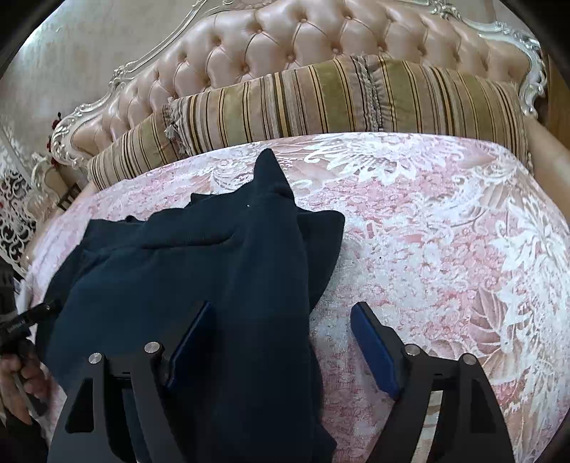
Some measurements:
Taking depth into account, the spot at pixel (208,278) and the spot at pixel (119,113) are 98.6 cm apart.
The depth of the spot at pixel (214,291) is 12.4 cm.
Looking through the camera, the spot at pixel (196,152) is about 51.9 cm away.
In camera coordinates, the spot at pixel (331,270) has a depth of 13.4 cm.
